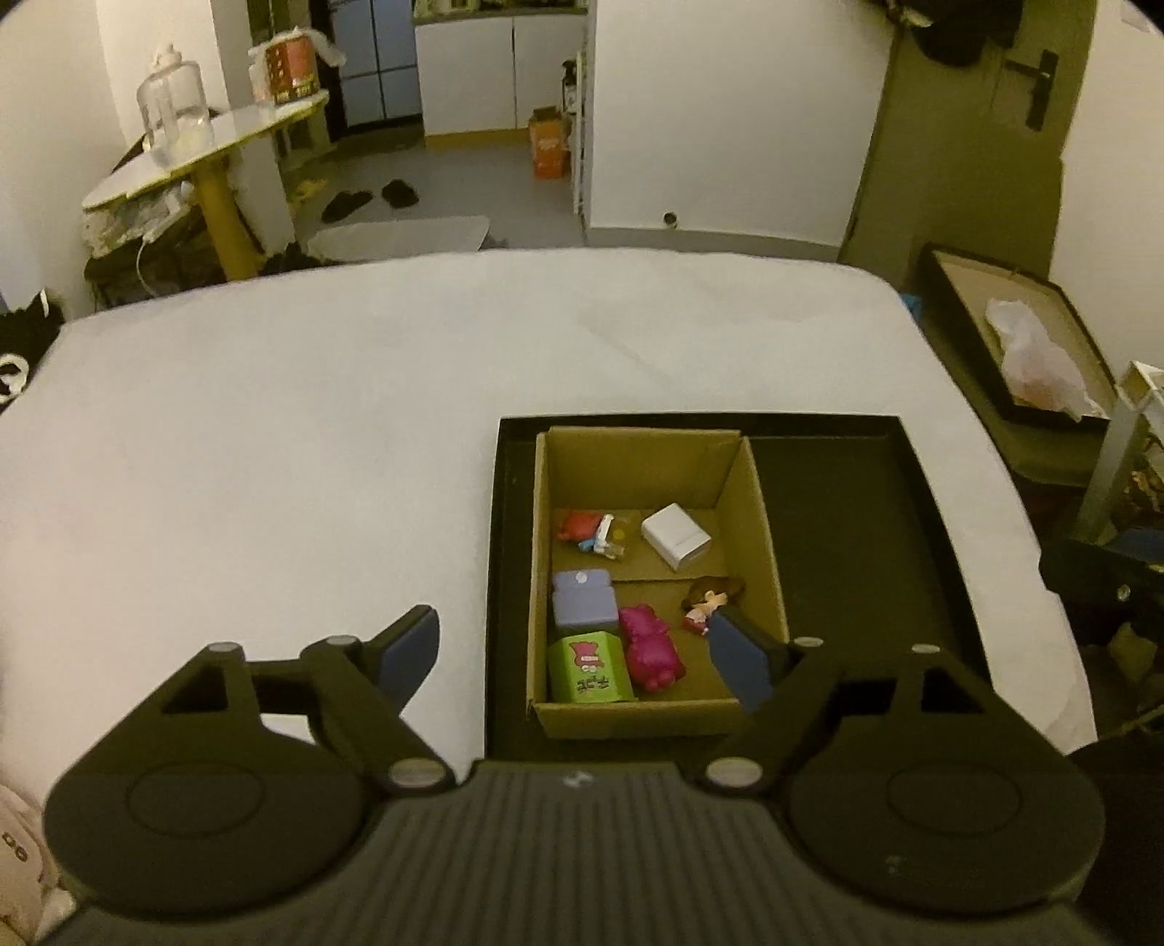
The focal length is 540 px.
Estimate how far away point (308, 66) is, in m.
0.704
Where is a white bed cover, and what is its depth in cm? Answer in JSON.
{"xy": [264, 464], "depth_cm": 48.1}
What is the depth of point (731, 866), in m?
0.043
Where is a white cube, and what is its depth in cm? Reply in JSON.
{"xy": [673, 533], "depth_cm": 40.3}
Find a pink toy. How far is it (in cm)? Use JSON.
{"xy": [652, 658], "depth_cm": 33.2}
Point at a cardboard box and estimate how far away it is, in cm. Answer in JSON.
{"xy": [628, 471], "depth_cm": 39.9}
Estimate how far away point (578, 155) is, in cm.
155.5
